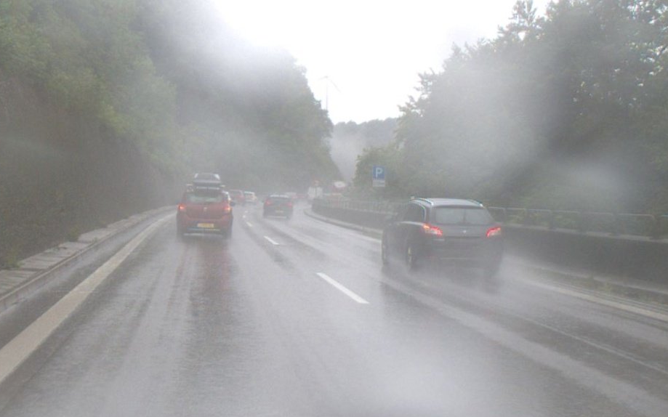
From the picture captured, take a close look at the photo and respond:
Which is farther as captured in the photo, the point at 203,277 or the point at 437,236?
the point at 203,277

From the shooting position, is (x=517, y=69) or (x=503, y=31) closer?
(x=517, y=69)

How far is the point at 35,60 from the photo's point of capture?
29.0 meters

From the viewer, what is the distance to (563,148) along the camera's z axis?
66189 millimetres

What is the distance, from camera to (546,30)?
71346mm

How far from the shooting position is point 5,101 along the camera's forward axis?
78.2 ft

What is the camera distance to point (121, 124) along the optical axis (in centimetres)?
5115

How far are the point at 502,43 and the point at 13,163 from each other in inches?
2269

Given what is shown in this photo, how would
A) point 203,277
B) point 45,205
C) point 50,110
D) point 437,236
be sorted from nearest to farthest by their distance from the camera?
point 437,236
point 45,205
point 50,110
point 203,277

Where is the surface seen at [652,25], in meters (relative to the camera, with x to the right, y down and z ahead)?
(16.98, -9.34, 64.13)

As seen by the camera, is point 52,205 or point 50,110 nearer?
point 52,205

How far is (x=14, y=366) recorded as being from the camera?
390 inches

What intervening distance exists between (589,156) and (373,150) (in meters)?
21.3

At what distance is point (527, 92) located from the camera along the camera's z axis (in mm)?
65246

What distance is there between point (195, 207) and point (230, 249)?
1.57 m

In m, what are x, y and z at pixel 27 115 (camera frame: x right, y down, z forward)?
(-7.04, -2.04, 26.53)

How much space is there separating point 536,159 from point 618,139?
1103 cm

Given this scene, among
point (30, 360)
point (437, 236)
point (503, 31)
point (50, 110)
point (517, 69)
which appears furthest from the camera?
point (503, 31)

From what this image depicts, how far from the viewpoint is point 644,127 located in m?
63.6

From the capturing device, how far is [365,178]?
54.7 metres

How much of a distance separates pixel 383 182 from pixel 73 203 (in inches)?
1003

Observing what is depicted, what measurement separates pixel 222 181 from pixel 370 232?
1458 centimetres

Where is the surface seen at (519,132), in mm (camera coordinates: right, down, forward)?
(9204, -3642, 59455)
